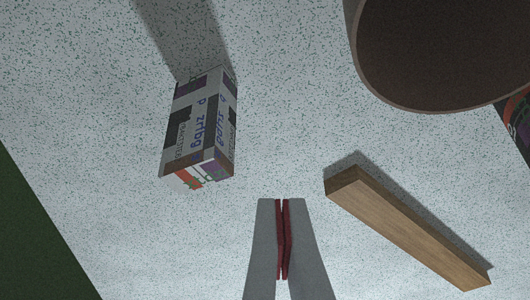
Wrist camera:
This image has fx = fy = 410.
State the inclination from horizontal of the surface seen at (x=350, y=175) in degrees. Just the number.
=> 90
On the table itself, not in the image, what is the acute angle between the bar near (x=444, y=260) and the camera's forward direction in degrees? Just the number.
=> 42
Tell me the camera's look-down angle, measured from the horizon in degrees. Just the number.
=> 42
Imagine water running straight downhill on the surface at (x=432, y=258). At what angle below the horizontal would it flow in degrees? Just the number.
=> 0
